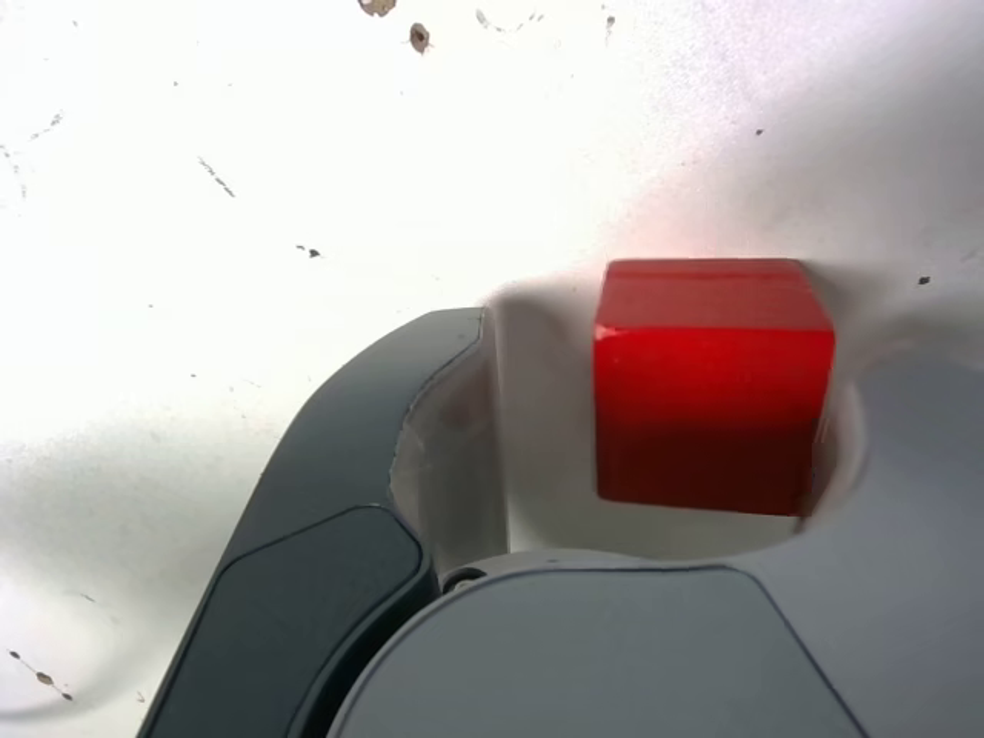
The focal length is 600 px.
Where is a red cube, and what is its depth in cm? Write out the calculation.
Position in the image: (715, 346)
Edges: (594, 387), (826, 387)
Size in the image = 826 - 594 = 232 px
Physical size ≈ 3.8 cm
Distance = focal length * physical size / size in the image = 600 * 3.8 / 232 = 9.8 cm
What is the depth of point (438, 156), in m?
0.14
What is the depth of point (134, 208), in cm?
16.8
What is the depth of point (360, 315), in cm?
16.6
